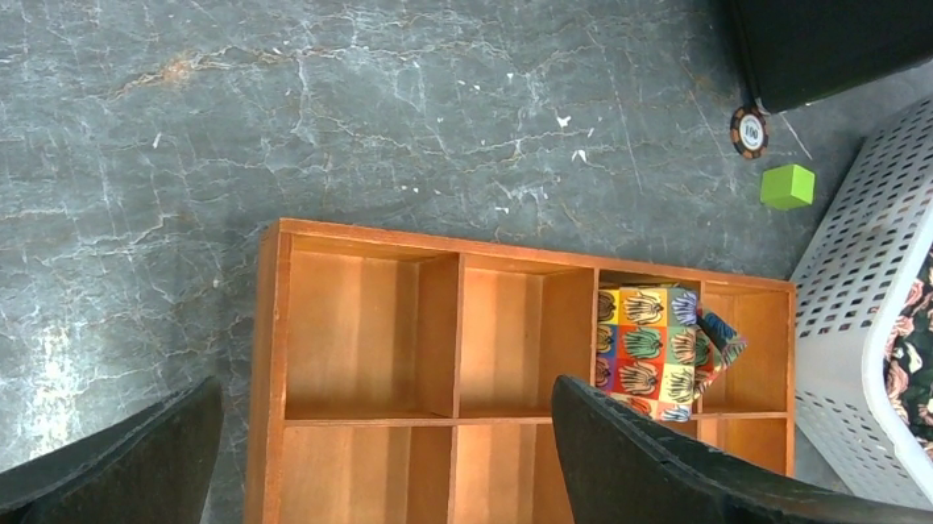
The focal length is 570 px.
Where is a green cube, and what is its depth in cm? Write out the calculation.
Location: (786, 181)
Endpoints: (788, 165), (788, 208)
Span in pixels = 208 - 165 = 43 px
True span ≈ 3.2 cm
Depth = focal length * true span / span in pixels = 570 * 3.2 / 43 = 42.4 cm
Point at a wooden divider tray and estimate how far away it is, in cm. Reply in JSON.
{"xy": [421, 332], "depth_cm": 30.9}
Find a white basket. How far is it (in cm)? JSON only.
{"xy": [875, 236], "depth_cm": 37.8}
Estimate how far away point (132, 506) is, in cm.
9.7
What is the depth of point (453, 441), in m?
0.273
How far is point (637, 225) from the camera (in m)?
0.386
